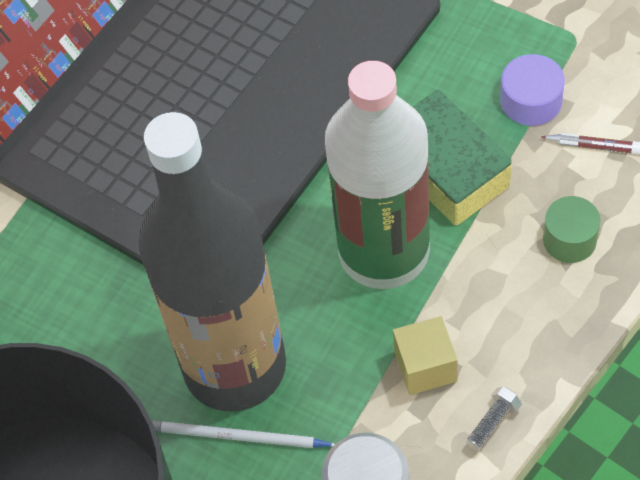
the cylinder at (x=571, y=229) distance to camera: 1134 millimetres.
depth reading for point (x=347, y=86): 1230 millimetres.
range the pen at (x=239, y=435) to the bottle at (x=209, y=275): 190 millimetres.
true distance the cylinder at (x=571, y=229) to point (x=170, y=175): 369 millimetres.
